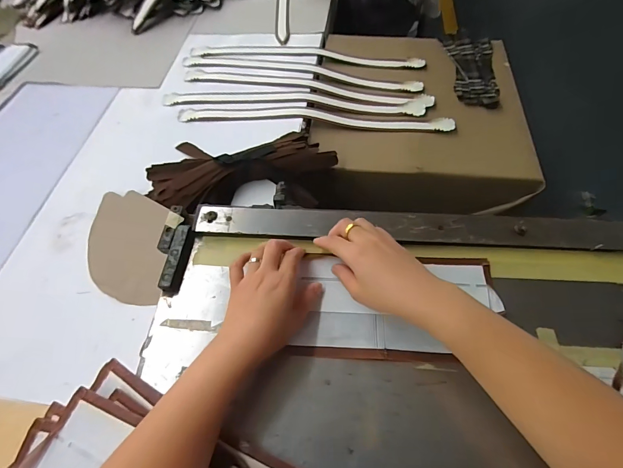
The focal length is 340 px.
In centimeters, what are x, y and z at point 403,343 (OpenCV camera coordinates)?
(9.1, 10.9, 34.0)

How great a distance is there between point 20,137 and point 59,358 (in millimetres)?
530

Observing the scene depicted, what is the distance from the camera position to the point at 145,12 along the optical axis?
924 millimetres

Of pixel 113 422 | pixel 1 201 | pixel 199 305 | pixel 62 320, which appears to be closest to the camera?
pixel 113 422

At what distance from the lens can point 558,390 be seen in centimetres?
24.6

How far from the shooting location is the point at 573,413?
0.239 meters

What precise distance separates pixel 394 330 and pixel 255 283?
14.8 centimetres

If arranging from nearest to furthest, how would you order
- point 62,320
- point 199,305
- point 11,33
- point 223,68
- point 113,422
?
point 113,422
point 199,305
point 62,320
point 223,68
point 11,33

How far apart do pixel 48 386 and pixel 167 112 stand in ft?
1.809

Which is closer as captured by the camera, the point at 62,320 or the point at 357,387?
the point at 357,387

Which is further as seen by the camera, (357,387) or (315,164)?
(315,164)

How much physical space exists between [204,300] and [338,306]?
14.9 centimetres

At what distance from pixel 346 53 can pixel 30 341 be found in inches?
34.22

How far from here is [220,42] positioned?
888 millimetres

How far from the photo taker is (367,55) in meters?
0.863

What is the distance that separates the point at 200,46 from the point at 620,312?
3.188 feet

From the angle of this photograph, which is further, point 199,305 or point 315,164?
point 315,164

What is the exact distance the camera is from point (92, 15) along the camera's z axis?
3.154 ft

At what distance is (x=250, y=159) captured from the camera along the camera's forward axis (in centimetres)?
58.2

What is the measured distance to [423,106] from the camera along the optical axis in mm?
724

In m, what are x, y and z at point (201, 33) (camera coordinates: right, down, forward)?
(-0.296, -0.537, 0.921)

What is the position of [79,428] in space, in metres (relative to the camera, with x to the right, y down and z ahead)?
(-0.209, 0.175, 0.309)

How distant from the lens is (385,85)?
2.606ft
